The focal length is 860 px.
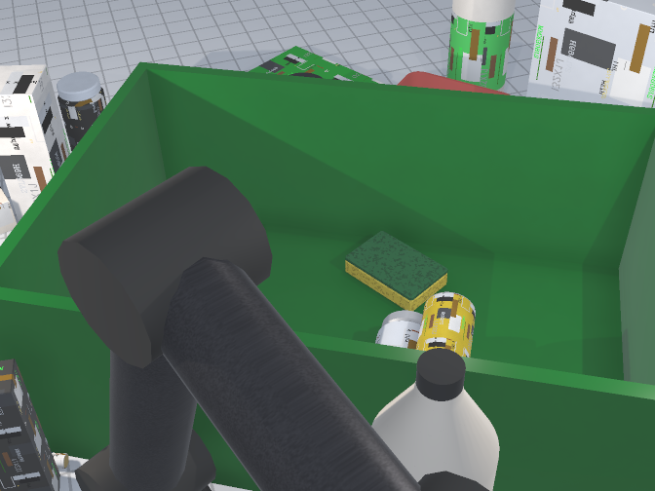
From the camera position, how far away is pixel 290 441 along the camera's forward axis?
0.40m

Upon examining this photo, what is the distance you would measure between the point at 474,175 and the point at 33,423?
55.0cm

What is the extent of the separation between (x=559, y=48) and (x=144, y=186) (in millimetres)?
514

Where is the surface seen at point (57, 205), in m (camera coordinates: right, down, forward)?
(-0.264, -0.040, 0.836)

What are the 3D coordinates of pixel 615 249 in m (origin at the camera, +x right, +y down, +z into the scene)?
(0.342, 0.005, 1.029)

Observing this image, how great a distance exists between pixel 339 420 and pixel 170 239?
0.13 metres

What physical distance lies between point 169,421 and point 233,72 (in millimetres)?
520

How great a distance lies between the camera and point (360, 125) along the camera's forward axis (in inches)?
39.02

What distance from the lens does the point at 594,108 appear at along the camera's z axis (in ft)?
3.01

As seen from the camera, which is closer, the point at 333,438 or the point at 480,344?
the point at 333,438

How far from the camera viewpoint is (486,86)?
50.23 inches

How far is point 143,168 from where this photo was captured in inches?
40.66

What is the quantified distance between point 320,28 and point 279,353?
119.7 cm

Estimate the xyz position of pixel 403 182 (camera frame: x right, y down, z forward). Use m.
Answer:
(0.090, -0.075, 1.032)

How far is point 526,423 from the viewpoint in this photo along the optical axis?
674 millimetres

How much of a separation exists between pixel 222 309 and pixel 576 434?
360 mm

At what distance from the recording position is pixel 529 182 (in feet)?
3.26

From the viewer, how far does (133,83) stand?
3.213 ft

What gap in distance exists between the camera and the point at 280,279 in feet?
3.43
